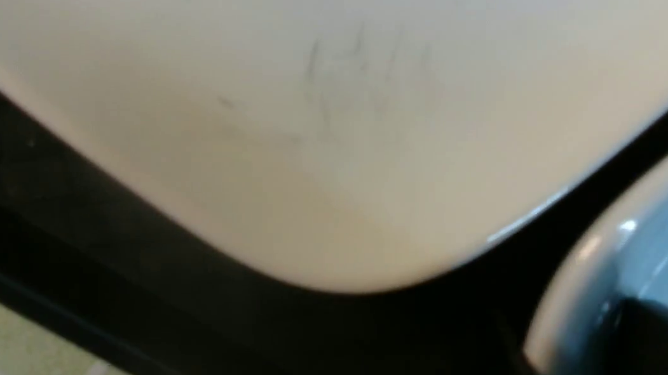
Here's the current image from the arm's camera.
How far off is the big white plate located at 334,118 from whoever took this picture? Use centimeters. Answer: approximately 10.7 centimeters
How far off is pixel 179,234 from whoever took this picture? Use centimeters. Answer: approximately 11.8 centimeters
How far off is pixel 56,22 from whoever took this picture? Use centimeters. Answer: approximately 10.1 centimeters
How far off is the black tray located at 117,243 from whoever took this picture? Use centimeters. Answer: approximately 11.8 centimeters
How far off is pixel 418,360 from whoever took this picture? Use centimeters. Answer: approximately 12.9 centimeters
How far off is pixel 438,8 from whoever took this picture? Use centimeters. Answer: approximately 10.4 centimeters
